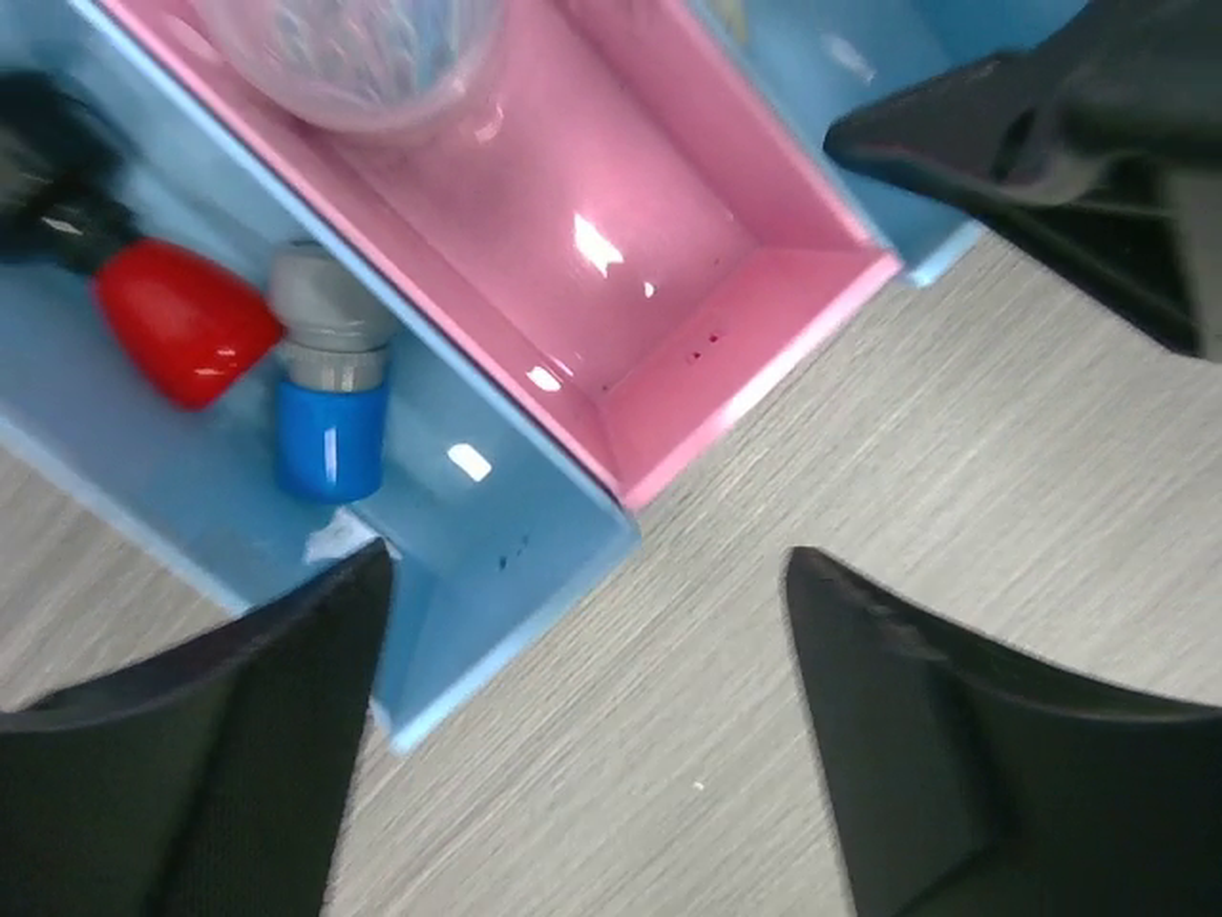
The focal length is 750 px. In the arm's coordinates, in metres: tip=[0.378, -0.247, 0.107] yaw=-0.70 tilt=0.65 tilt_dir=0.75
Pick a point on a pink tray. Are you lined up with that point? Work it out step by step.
Pink tray: at (625, 239)
Going straight down, the gripper lands at: (592, 539)
Gap right in the picture ≈ 0.016 m
Gap up in the picture ≈ 0.065 m
Picture right, in the arm's axes = (cos(yaw), sin(yaw)) = (cos(-0.70), sin(-0.70)) = (0.765, -0.644)
Picture up, in the arm's axes = (-sin(yaw), cos(yaw)) = (0.644, 0.765)
Move = gap right · picture right + gap up · picture up = 0.016 · (0.765, -0.644) + 0.065 · (0.644, 0.765) = (0.054, 0.039) m
New position = tip + move = (0.378, -0.247) + (0.054, 0.039) = (0.432, -0.208) m
Distance to move = √(0.054² + 0.039²) = 0.067 m
Lined up (within 0.02 m)? 0.067 ≥ 0.02, so no
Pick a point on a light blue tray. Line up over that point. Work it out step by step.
Light blue tray: at (499, 553)
Going straight down, the gripper lands at: (592, 539)
Gap right in the picture ≈ -0.021 m
Gap up in the picture ≈ -0.020 m
Picture right, in the arm's axes = (cos(yaw), sin(yaw)) = (cos(-0.70), sin(-0.70)) = (0.765, -0.644)
Picture up, in the arm's axes = (-sin(yaw), cos(yaw)) = (0.644, 0.765)
Move = gap right · picture right + gap up · picture up = -0.021 · (0.765, -0.644) + (-0.020) · (0.644, 0.765) = (-0.029, -0.002) m
New position = tip + move = (0.378, -0.247) + (-0.029, -0.002) = (0.349, -0.249) m
Distance to move = √((-0.029)² + (-0.002)²) = 0.029 m
Lined up already (within 0.02 m)? 0.029 ≥ 0.02, so no
